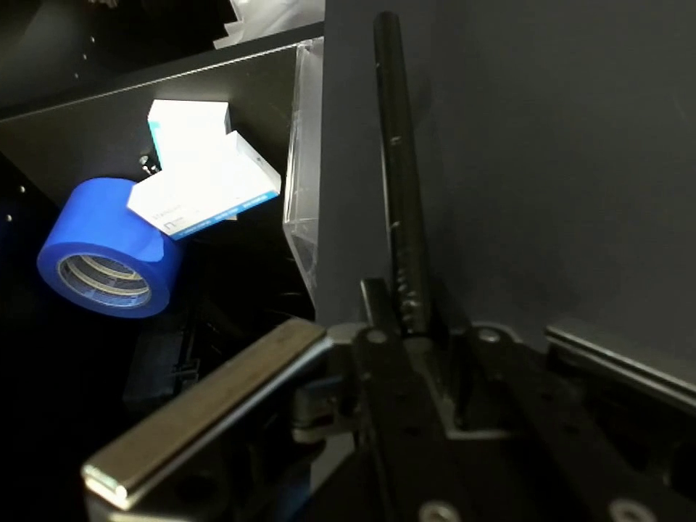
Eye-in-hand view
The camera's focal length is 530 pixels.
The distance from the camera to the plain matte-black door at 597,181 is 207 millimetres.
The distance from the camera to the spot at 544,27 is 256 millimetres.
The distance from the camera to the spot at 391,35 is 228 millimetres.
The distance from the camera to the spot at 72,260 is 448 millimetres.
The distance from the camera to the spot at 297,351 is 120 millimetres.
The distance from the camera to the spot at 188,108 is 388 millimetres.
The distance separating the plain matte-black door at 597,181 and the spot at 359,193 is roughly 91 millimetres.
